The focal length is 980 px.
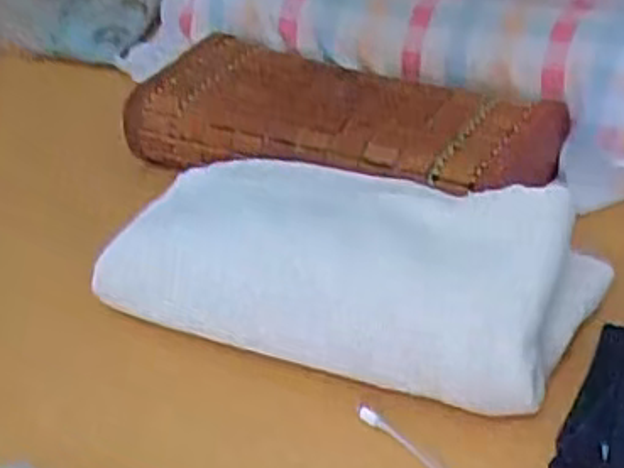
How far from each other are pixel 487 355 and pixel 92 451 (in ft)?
0.899

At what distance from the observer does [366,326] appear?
0.665 metres

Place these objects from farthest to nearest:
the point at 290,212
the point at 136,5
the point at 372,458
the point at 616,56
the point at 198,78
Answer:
1. the point at 136,5
2. the point at 198,78
3. the point at 616,56
4. the point at 290,212
5. the point at 372,458

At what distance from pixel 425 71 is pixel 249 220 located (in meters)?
0.288

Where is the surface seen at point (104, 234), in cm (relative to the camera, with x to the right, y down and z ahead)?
(-18.5, 0.0, 89.0)

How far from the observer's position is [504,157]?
2.656 feet

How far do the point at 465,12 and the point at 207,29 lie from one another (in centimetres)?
29.0

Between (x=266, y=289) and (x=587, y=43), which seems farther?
(x=587, y=43)

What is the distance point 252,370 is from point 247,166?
19.3 cm

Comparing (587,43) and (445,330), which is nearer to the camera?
(445,330)

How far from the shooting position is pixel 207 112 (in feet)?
2.964

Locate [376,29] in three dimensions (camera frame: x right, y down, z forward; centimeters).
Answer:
(6.2, -19.6, 93.7)

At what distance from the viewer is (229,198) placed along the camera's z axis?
762 millimetres

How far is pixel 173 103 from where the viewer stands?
0.919m

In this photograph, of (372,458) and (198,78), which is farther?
(198,78)

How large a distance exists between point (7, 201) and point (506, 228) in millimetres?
466

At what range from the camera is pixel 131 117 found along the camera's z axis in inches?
36.60

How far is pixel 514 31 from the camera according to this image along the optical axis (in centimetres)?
84.8

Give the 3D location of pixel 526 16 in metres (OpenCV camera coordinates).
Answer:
(0.191, -0.194, 0.861)

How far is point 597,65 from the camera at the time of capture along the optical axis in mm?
809

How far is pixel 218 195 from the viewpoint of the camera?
76.9cm

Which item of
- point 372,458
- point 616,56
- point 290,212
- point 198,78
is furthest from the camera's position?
point 198,78

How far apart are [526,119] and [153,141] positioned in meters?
0.343
